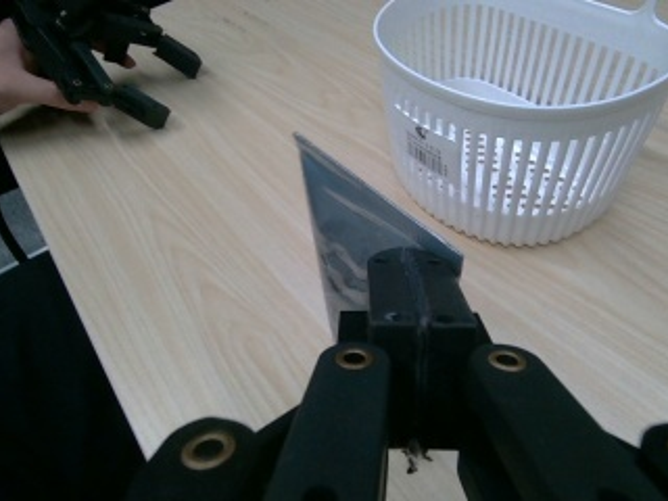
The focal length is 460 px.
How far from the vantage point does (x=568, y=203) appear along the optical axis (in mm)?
231

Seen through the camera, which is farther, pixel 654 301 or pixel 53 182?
pixel 53 182

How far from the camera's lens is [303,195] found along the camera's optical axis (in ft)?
1.06

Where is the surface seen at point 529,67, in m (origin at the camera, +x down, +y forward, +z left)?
(-0.119, 0.288, -0.127)

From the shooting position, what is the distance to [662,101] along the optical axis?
200 mm

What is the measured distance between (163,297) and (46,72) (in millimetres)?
224

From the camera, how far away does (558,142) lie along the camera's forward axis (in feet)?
0.65

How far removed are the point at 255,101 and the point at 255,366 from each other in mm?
261

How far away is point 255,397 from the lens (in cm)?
23.2

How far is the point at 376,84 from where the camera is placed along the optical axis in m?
0.40

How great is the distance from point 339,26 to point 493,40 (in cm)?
23.2

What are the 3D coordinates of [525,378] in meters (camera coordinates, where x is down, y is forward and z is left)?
(0.019, 0.065, -0.028)

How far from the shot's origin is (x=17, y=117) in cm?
45.0

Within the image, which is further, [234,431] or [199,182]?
[199,182]

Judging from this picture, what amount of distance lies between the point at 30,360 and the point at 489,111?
367 mm

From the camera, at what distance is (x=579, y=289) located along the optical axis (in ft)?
0.79

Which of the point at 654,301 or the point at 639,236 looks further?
the point at 639,236

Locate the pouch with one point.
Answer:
[349, 232]
